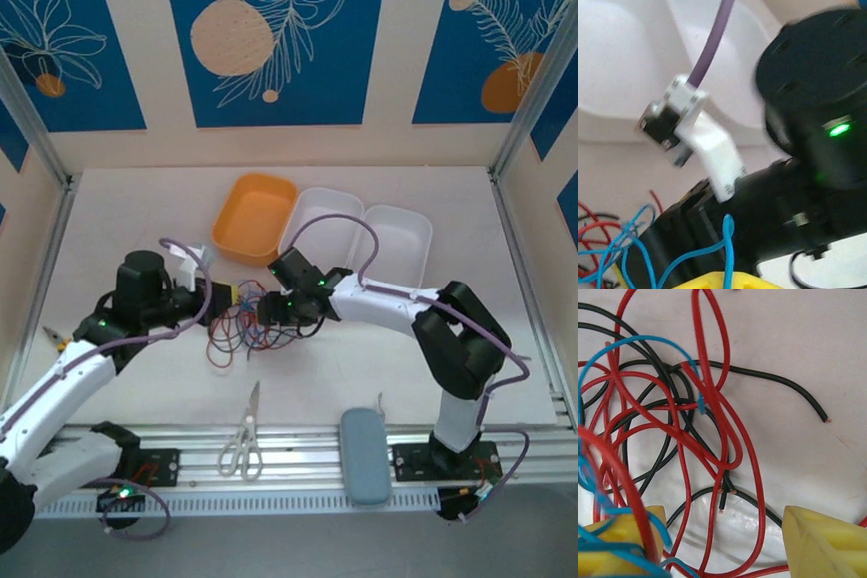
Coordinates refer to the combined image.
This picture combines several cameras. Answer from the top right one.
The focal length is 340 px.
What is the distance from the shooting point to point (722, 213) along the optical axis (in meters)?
0.193

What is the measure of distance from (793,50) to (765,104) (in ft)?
0.094

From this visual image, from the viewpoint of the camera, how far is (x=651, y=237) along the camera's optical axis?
0.623ft

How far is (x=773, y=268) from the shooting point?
1.240 feet

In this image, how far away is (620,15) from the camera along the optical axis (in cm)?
47.0

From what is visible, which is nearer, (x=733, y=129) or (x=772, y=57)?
(x=772, y=57)

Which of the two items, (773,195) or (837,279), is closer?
(773,195)

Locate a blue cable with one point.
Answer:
(725,238)

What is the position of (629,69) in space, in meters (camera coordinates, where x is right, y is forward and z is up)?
(-0.116, 0.425, 0.092)

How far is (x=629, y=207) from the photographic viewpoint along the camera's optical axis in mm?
328

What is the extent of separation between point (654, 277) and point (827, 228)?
4.01 inches

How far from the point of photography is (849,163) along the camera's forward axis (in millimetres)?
139

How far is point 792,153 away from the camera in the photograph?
0.498ft

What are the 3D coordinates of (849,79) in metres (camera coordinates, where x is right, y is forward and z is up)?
(0.045, 0.121, 0.023)

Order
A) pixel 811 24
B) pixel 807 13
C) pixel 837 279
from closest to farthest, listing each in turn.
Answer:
pixel 811 24 < pixel 837 279 < pixel 807 13

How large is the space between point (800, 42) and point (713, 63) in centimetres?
39.2

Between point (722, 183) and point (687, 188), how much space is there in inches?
7.28

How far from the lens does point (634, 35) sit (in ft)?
1.520
